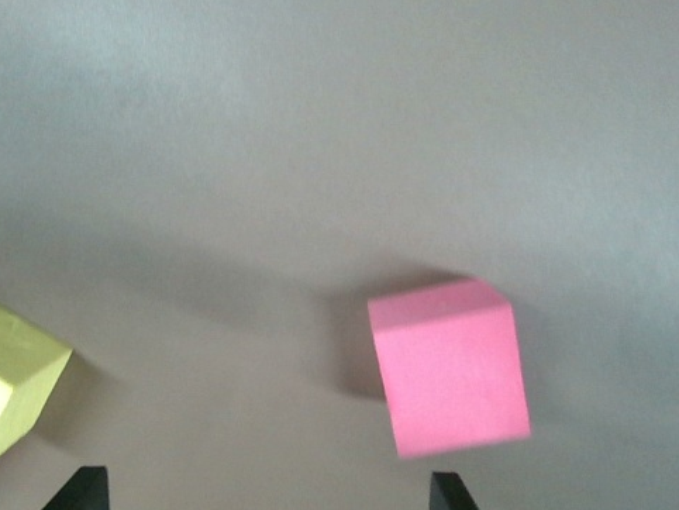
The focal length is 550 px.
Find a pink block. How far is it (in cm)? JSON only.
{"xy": [445, 337], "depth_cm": 23.3}
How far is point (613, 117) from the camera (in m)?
0.26
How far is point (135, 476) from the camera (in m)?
0.33
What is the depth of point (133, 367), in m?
0.31
